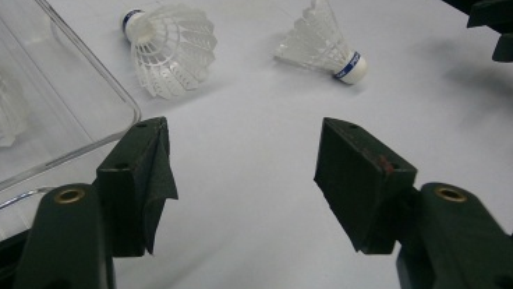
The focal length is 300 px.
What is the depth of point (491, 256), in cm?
5.7
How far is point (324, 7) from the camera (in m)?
0.237
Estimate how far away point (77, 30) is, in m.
0.242
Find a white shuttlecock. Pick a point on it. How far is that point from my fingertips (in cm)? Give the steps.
Where the fingertips would meet: at (242, 147), depth ≈ 10.8 cm
White shuttlecock: at (314, 46), depth ≈ 24.9 cm
Forward = object depth - fingertip depth = 24.9 - 10.8 = 14.1 cm
Right of the fingertips ≈ 6.5 cm
Down from the fingertips ≈ -9.0 cm
Distance = √(forward² + right² + down²) = √(14.1² + 6.5² + (-9.0)²) = 17.9 cm
